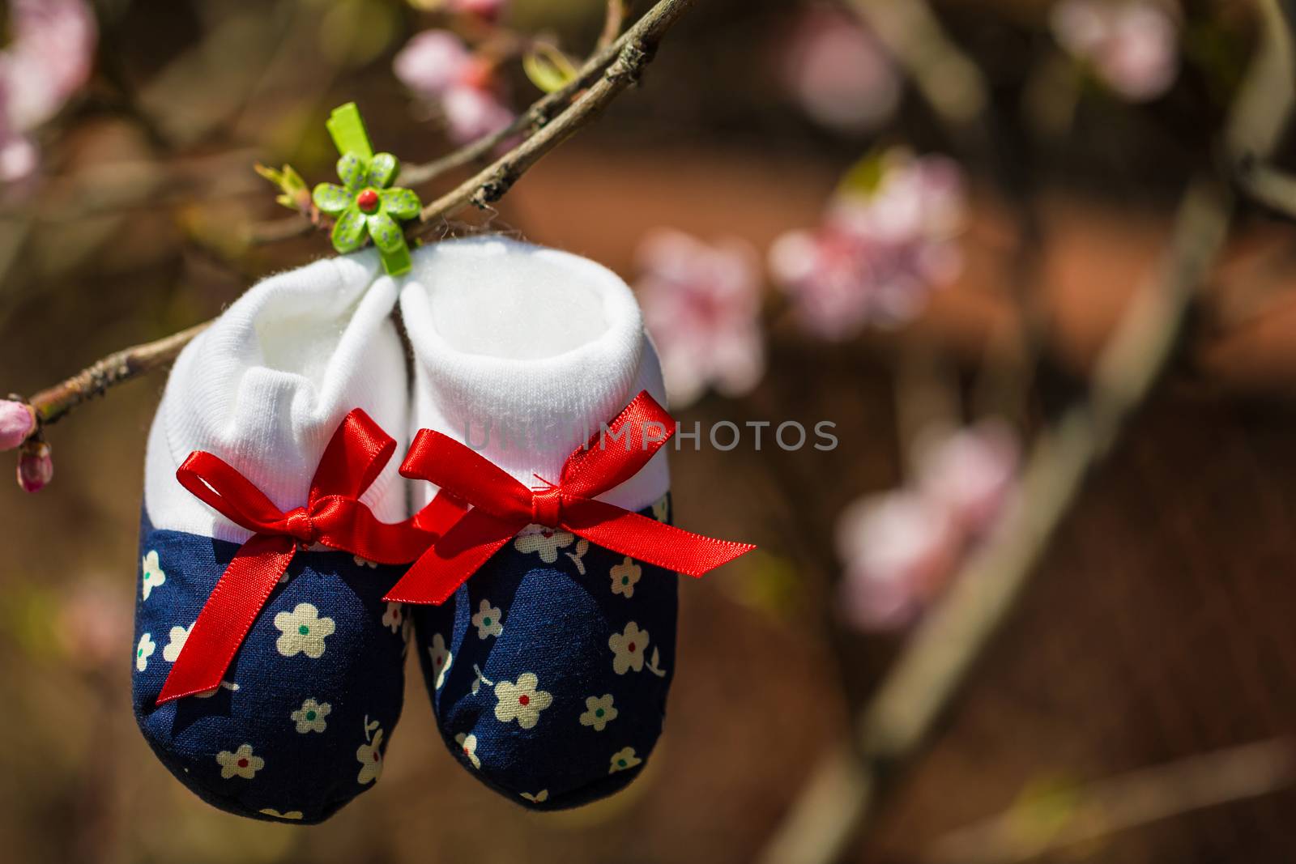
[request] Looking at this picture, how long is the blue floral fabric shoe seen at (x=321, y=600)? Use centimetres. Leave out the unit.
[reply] 10.1
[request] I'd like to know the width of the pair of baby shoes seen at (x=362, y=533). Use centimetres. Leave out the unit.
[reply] 10.7
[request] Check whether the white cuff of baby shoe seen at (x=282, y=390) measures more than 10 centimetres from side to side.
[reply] No
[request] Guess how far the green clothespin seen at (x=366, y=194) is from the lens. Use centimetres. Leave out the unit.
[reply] 28.7
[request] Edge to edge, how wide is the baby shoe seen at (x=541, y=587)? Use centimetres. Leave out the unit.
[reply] 6.5
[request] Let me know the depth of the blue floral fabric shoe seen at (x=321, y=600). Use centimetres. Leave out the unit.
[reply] 27.8
